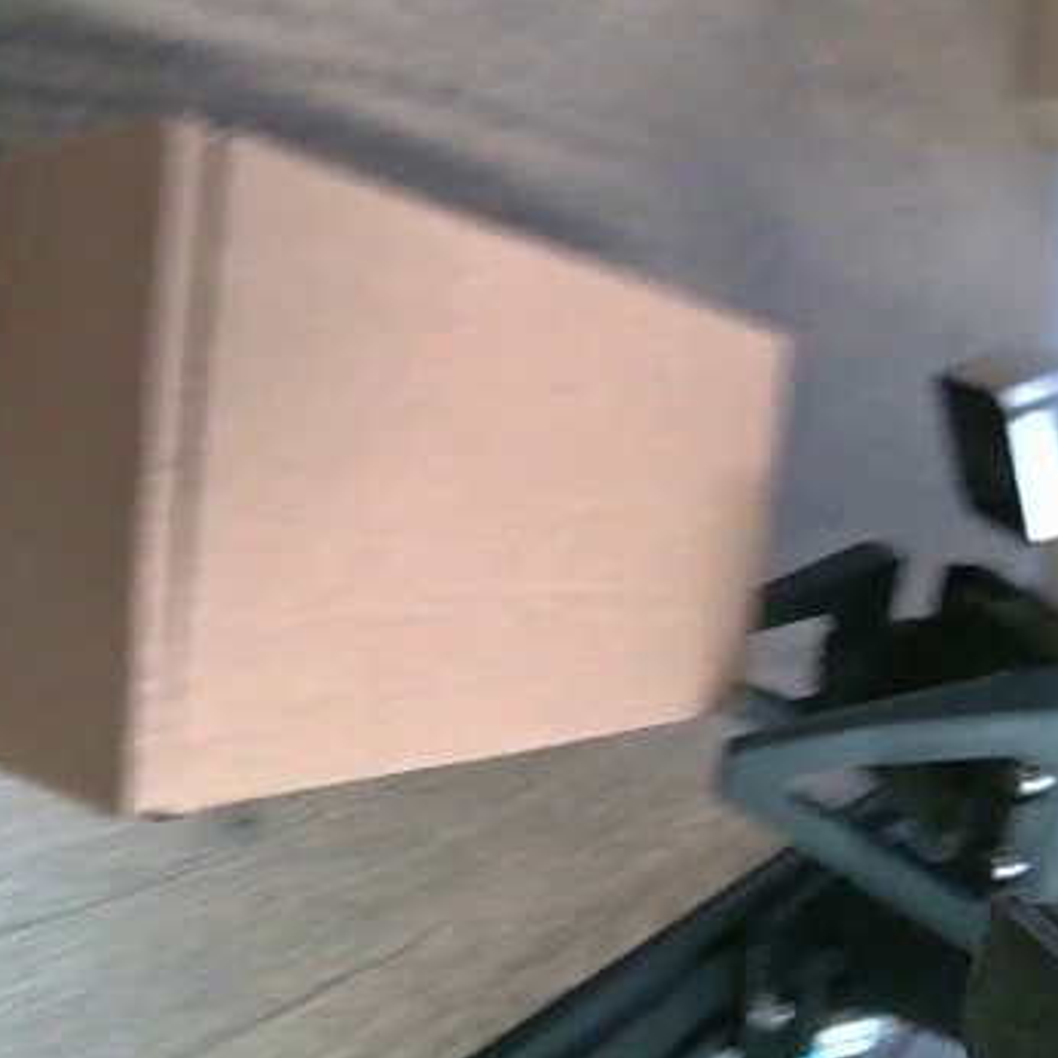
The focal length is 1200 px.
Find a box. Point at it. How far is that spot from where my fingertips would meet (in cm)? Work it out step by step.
Where the fingertips would meet: pixel (423, 976), depth: about 9.5 cm
Box: pixel (353, 481), depth: about 17.5 cm
Ahead = object depth - fingertip depth = 17.5 - 9.5 = 8.0 cm
Right of the fingertips: about -1.0 cm
Down from the fingertips: about -4.3 cm
Straight-line distance = sqrt(ahead^2 + right^2 + down^2) = sqrt(8.0^2 + (-1.0)^2 + (-4.3)^2) = 9.1 cm
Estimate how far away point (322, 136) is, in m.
0.235
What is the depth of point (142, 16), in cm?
20.1
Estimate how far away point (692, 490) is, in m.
0.257
